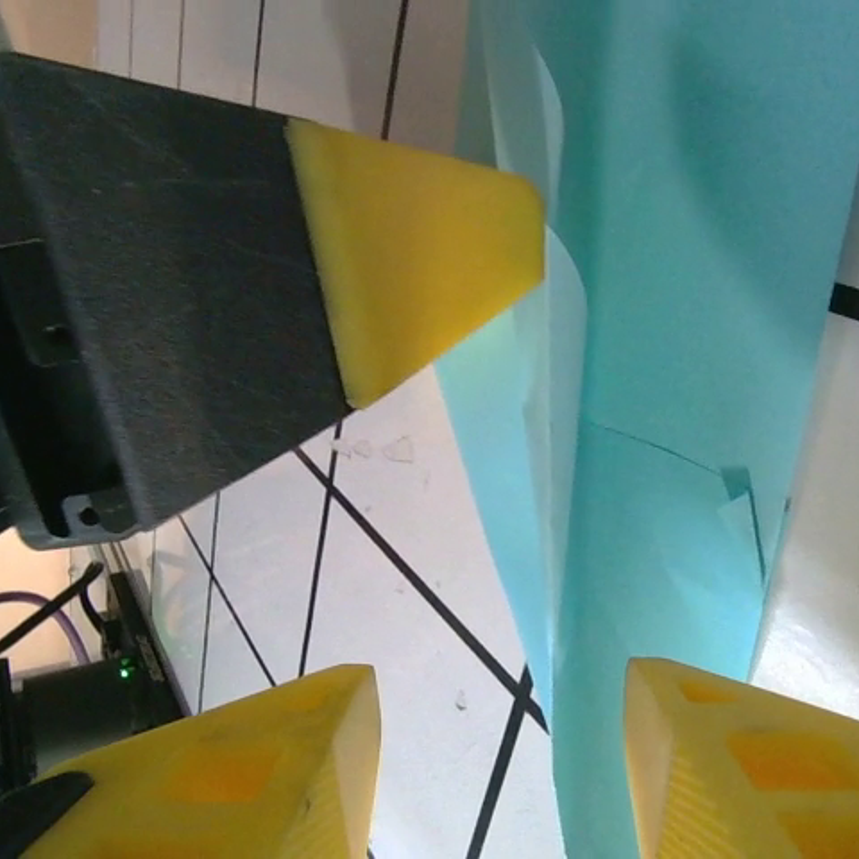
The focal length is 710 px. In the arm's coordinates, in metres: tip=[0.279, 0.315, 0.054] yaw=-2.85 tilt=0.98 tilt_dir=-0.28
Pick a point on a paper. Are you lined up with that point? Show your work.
Paper: pixel (688, 135)
Spot straight below the gripper: (696, 636)
Gap right in the picture ≈ 0.004 m
Gap up in the picture ≈ 0.082 m
Picture right, in the arm's axes = (cos(yaw), sin(yaw)) = (cos(-2.85), sin(-2.85)) = (-0.958, -0.287)
Picture up, in the arm's axes = (-sin(yaw), cos(yaw)) = (0.287, -0.958)
Move = gap right × picture right + gap up × picture up = 0.004 × (-0.958, -0.287) + 0.082 × (0.287, -0.958) = (0.020, -0.080) m
Goal = tip + move = (0.279, 0.315) + (0.020, -0.080) = (0.299, 0.235) m
Length of the move = √(0.020² + (-0.080)²) = 0.082 m
Lined up (within 0.02 m)? 0.082 ≥ 0.02, so no
